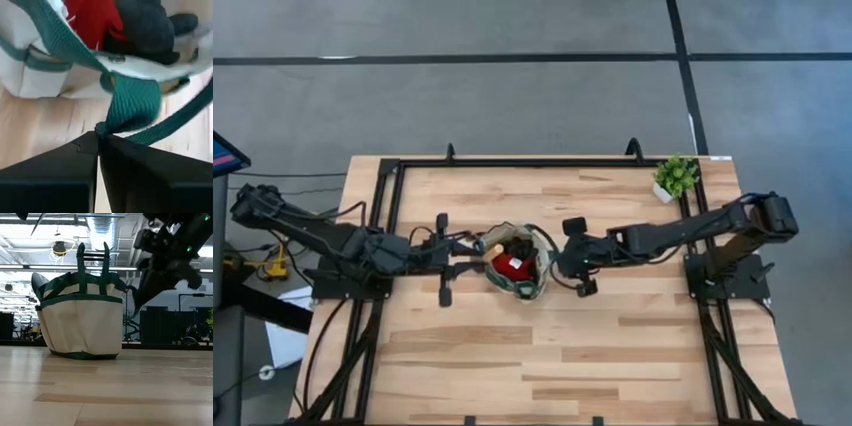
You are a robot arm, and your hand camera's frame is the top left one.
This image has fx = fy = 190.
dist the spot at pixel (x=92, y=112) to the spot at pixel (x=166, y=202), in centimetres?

18.8

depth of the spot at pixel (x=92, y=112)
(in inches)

9.0

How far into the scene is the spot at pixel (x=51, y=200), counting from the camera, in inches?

1.3

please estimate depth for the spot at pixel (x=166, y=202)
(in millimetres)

42

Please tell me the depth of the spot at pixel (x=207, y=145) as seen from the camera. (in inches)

12.6

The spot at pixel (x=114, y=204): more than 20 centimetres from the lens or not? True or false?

false

